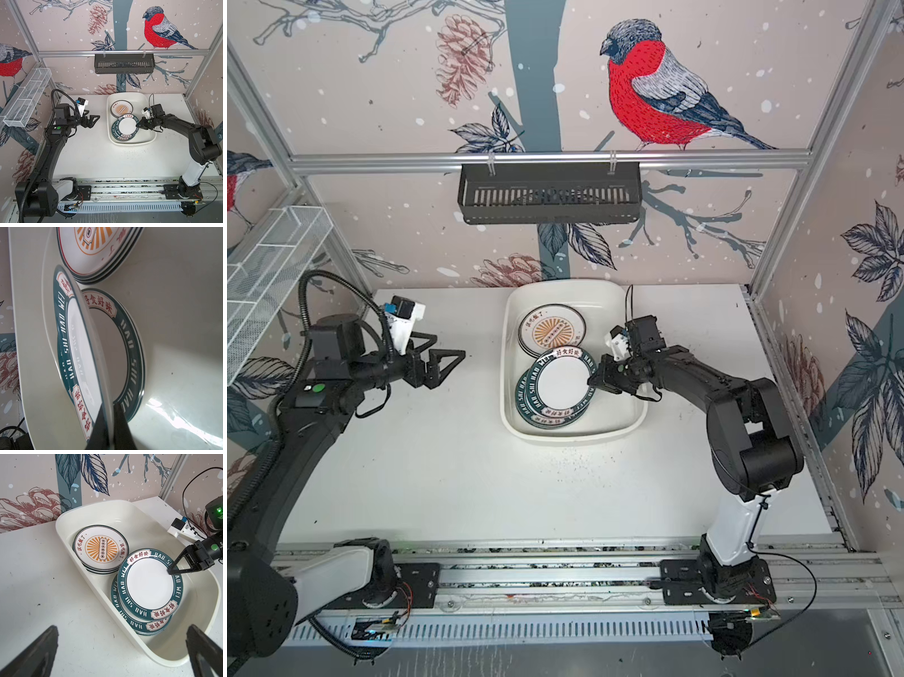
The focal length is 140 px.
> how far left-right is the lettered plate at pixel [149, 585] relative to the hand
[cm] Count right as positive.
8
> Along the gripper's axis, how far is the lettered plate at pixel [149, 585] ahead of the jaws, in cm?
23
